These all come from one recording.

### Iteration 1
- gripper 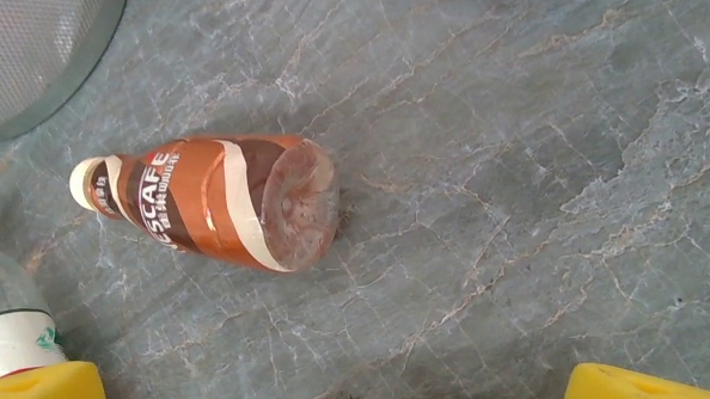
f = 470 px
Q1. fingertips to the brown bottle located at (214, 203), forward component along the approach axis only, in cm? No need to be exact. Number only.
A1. 10


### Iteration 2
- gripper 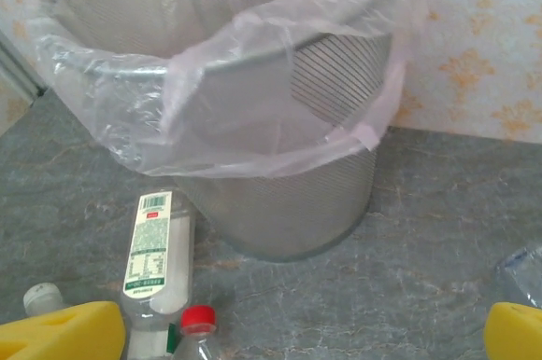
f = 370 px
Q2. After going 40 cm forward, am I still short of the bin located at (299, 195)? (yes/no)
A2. No.

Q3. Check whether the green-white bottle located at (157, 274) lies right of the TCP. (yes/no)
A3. No.


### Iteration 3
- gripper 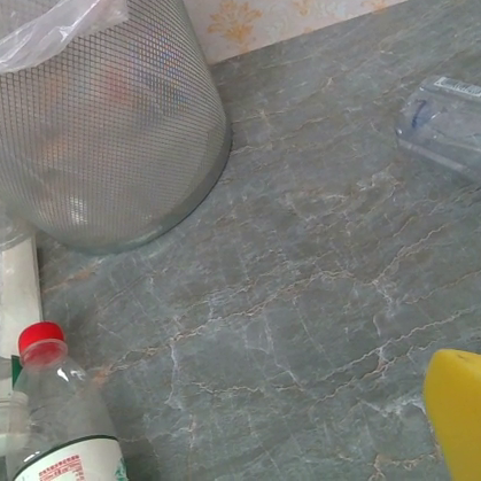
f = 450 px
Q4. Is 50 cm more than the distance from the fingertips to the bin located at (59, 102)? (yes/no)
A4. Yes.


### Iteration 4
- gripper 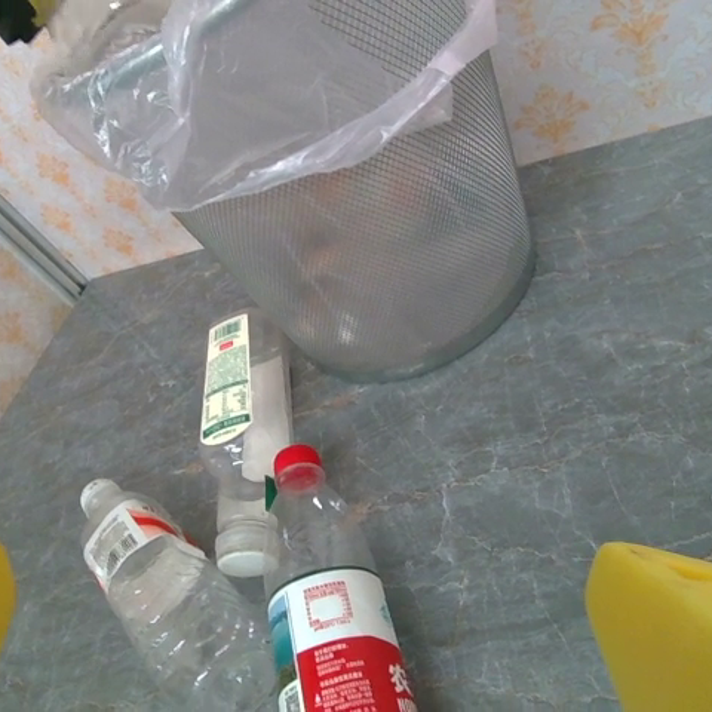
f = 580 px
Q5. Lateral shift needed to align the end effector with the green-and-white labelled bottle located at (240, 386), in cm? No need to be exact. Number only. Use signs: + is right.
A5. -4


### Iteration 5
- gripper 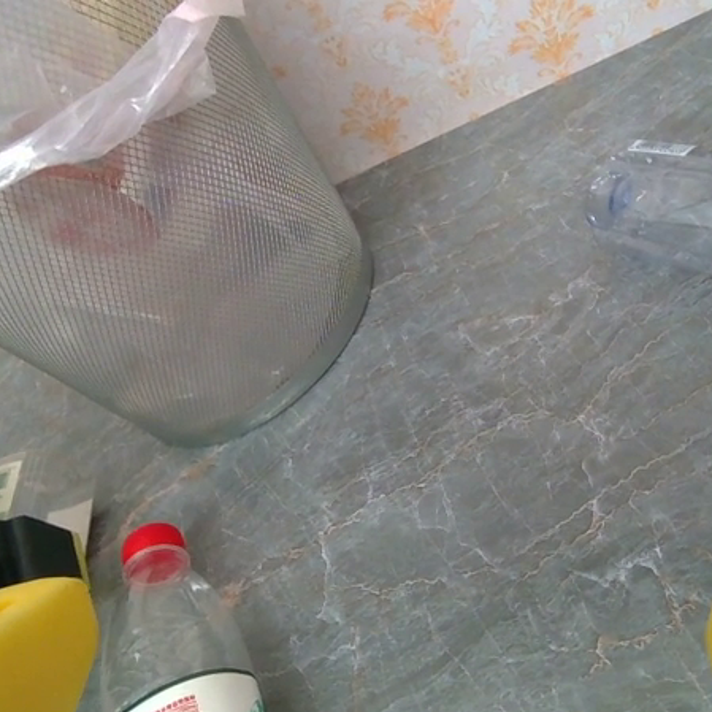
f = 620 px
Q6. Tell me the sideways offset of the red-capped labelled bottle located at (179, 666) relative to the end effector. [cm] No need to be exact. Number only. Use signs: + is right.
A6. -9

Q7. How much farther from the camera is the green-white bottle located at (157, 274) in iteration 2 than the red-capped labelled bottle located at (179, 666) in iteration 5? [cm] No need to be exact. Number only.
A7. 10

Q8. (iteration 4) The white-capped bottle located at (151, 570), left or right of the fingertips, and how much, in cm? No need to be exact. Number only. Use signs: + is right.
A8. -9

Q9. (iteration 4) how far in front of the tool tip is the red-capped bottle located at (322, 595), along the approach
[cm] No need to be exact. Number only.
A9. 14

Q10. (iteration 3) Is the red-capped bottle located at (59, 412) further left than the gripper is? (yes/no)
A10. Yes.

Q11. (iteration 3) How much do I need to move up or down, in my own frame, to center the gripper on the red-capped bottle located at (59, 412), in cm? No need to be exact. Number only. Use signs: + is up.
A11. -16

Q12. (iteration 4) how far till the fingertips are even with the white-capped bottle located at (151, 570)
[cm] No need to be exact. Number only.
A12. 20

